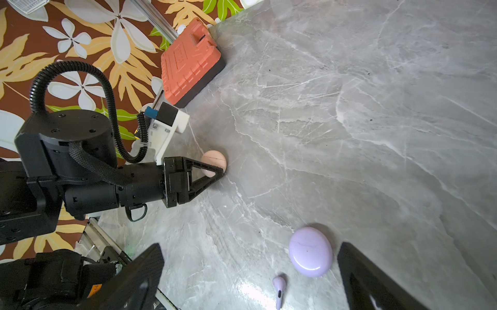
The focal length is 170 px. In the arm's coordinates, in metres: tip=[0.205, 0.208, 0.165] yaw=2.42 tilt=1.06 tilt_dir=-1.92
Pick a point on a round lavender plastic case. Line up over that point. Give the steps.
Round lavender plastic case: pixel (311, 252)
Spot straight below the gripper: (313, 254)
Error right in the picture ~ -0.002 m
Error up in the picture ~ 0.002 m
Picture right, in the arm's axes = (cos(yaw), sin(yaw)) = (cos(2.42), sin(2.42)) = (-0.751, 0.661)
Picture up, in the arm's axes = (-sin(yaw), cos(yaw)) = (-0.661, -0.751)
Move = error right * picture right + error up * picture up = -0.002 * (-0.751, 0.661) + 0.002 * (-0.661, -0.751) = (0.000, -0.003) m
Target = tip + move = (0.205, 0.208) + (0.000, -0.003) = (0.205, 0.205) m
Length of the move = sqrt(0.000**2 + (-0.003)**2) = 0.003 m
Already lined up (within 0.02 m)? 0.003 < 0.02, so yes
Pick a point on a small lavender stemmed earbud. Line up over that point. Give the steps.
Small lavender stemmed earbud: pixel (279, 290)
Spot straight below the gripper: (313, 254)
Error right in the picture ~ -0.048 m
Error up in the picture ~ -0.037 m
Picture right, in the arm's axes = (cos(yaw), sin(yaw)) = (cos(2.42), sin(2.42)) = (-0.751, 0.661)
Picture up, in the arm's axes = (-sin(yaw), cos(yaw)) = (-0.661, -0.751)
Move = error right * picture right + error up * picture up = -0.048 * (-0.751, 0.661) + (-0.037) * (-0.661, -0.751) = (0.061, -0.004) m
Target = tip + move = (0.205, 0.208) + (0.061, -0.004) = (0.266, 0.204) m
Length of the move = sqrt(0.061**2 + (-0.004)**2) = 0.061 m
Already lined up (within 0.02 m)? 0.061 >= 0.02, so no
